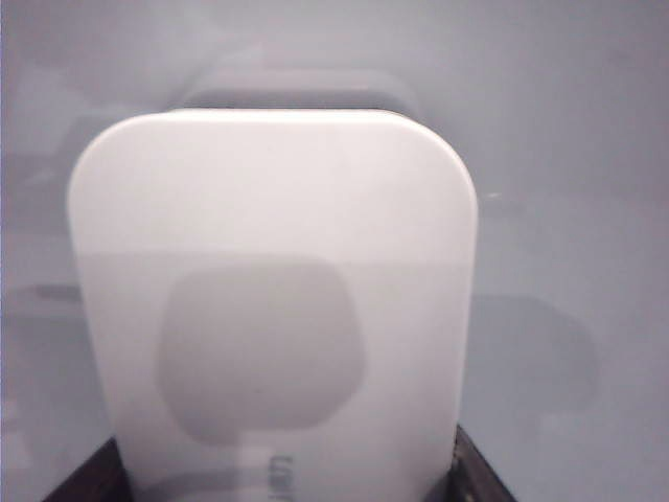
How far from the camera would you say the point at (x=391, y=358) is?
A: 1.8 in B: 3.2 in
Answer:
B: 3.2 in
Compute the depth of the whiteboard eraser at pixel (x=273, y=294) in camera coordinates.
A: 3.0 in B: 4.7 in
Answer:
A: 3.0 in
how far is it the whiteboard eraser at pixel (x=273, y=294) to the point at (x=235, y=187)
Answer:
0.7 in.
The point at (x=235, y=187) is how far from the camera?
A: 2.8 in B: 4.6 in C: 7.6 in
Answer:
A: 2.8 in
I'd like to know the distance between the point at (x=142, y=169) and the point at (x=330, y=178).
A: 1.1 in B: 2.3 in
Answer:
A: 1.1 in
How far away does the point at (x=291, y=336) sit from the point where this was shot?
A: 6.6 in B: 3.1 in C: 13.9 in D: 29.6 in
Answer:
B: 3.1 in
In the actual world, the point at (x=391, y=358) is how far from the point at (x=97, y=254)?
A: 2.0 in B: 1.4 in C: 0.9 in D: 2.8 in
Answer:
A: 2.0 in
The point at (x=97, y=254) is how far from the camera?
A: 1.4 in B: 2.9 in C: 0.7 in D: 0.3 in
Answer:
B: 2.9 in
